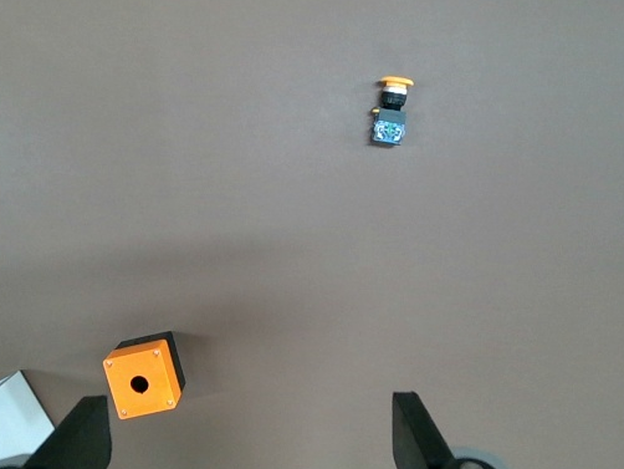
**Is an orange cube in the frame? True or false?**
True.

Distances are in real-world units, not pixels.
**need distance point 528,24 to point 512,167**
172 mm.

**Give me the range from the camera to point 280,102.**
587 mm.

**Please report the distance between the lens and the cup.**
The camera can't see the cup from here.

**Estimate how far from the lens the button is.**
572 mm.

